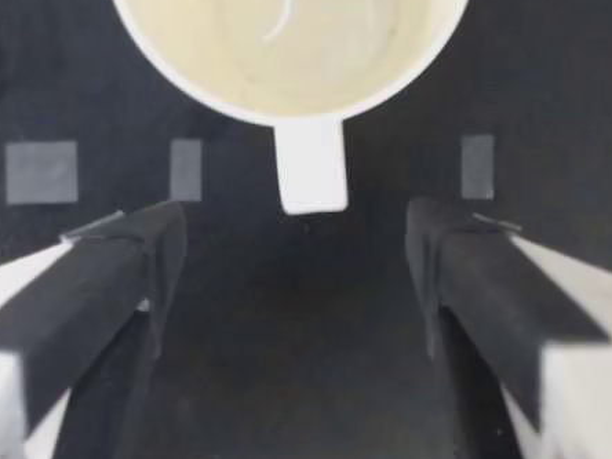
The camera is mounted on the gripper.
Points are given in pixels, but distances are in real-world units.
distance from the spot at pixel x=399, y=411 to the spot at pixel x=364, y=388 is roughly 0.5 inches
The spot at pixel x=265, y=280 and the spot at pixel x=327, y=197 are 2.9 inches apart.
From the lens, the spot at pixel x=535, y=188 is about 10.6 inches away.
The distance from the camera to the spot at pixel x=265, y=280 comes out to 10.7 inches.
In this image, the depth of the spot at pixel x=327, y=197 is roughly 8.0 inches.
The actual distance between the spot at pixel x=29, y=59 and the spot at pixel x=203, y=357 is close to 4.2 inches.
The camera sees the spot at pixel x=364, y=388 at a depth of 10.7 inches.
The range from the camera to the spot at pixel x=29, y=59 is 10.6 inches.
